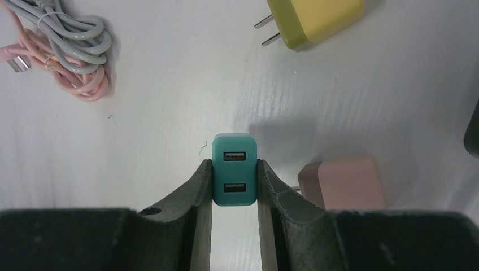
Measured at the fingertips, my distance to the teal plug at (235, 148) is 0.018 metres.
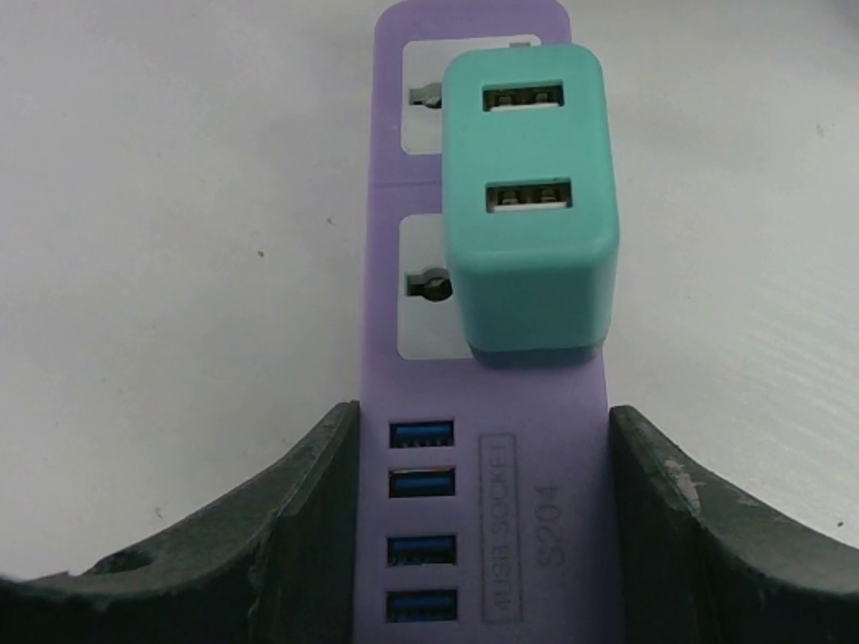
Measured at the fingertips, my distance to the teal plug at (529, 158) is 0.064 metres.
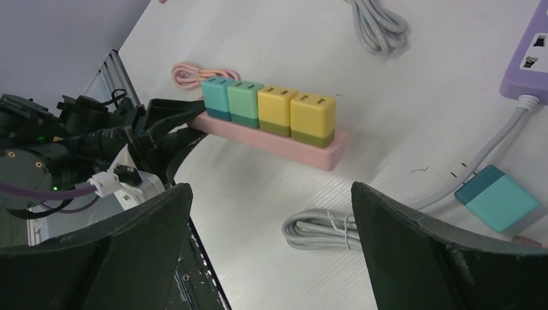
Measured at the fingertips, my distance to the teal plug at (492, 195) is 0.207 metres.
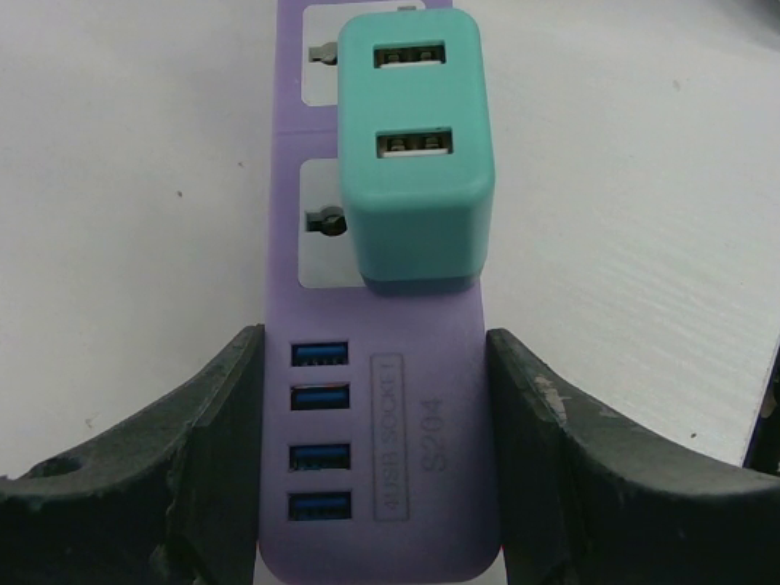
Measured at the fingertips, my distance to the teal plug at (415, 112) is 0.064 metres.
